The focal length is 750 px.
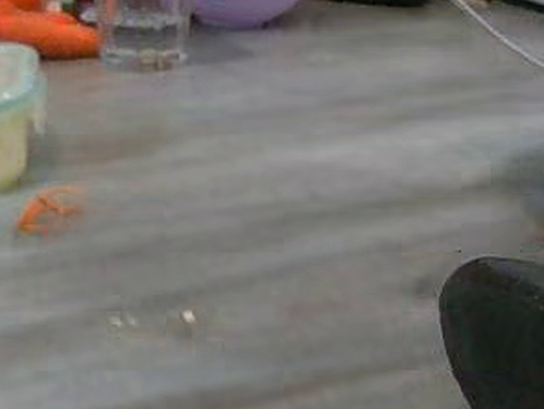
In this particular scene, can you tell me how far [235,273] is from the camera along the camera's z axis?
10.85 inches

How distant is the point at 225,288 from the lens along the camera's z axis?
26.6 cm

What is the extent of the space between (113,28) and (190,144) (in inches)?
6.21

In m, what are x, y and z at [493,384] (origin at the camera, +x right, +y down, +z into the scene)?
(0.027, 0.022, 0.096)

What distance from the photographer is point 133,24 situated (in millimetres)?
498

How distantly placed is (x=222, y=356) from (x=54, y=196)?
13.2 cm

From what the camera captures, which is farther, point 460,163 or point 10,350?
point 460,163

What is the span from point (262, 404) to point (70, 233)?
121 millimetres

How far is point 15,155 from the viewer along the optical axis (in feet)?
1.030

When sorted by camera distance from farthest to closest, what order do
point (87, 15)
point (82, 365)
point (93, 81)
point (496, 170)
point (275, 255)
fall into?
point (87, 15)
point (93, 81)
point (496, 170)
point (275, 255)
point (82, 365)

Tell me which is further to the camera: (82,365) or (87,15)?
(87,15)

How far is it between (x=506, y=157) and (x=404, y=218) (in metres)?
0.095

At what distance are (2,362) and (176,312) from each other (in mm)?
60

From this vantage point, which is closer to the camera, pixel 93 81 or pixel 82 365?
pixel 82 365

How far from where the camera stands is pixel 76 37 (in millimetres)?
512

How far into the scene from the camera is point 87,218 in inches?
12.03

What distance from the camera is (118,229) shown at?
0.298 meters

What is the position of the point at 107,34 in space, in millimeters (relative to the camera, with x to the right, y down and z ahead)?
(-114, -117, 503)

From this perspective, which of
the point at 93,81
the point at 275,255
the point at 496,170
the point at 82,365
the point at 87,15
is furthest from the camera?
the point at 87,15

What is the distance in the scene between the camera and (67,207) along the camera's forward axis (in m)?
0.313

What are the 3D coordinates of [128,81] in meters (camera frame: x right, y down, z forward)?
(-0.095, -0.080, 0.483)

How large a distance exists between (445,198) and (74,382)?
198mm

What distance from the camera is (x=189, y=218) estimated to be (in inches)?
12.31
